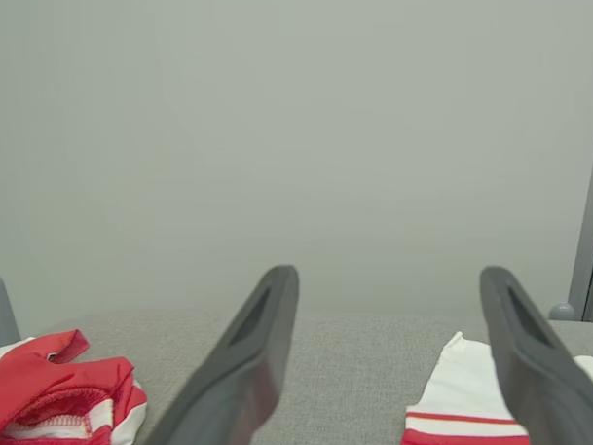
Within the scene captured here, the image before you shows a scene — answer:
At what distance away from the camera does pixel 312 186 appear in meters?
0.75

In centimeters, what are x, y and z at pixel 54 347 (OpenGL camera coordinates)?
(-19.4, -10.3, -43.0)

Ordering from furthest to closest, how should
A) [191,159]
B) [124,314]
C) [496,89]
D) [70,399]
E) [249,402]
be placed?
[191,159], [496,89], [124,314], [70,399], [249,402]

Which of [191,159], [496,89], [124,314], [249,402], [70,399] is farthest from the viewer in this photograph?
[191,159]

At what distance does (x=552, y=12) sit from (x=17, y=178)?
85.6 centimetres

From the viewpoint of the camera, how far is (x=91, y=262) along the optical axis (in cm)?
90.3

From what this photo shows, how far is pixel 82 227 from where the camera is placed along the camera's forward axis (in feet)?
2.89

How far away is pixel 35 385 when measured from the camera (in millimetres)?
323

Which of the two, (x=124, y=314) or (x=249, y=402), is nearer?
(x=249, y=402)

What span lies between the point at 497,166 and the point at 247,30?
398 mm

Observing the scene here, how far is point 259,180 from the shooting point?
76.8 centimetres

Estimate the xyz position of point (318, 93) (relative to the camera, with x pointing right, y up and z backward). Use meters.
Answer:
(0.034, 0.182, -0.699)

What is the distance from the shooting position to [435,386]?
33.6 centimetres

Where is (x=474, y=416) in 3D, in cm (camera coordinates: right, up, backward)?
(11.4, -12.7, -28.8)

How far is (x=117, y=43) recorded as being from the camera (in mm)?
752

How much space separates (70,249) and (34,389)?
62.7 centimetres

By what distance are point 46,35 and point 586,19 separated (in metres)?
0.76

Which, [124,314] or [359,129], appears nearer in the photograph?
[124,314]

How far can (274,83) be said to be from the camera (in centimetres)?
71.2

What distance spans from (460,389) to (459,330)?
0.12m

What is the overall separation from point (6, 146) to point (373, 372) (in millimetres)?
746

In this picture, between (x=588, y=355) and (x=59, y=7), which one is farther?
(x=59, y=7)

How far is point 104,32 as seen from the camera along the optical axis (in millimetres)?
752
